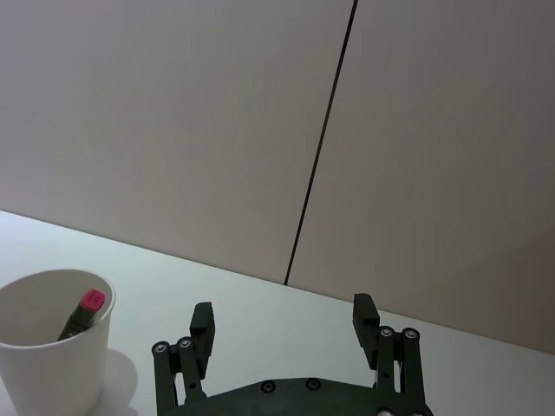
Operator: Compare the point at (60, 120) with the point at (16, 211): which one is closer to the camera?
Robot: point at (60, 120)
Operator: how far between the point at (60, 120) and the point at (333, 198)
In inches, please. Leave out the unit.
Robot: 15.5
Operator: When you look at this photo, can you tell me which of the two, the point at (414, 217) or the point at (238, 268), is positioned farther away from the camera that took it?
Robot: point at (238, 268)
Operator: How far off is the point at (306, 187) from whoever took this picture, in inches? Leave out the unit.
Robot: 18.1
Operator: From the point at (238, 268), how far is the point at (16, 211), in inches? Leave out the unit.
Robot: 14.6
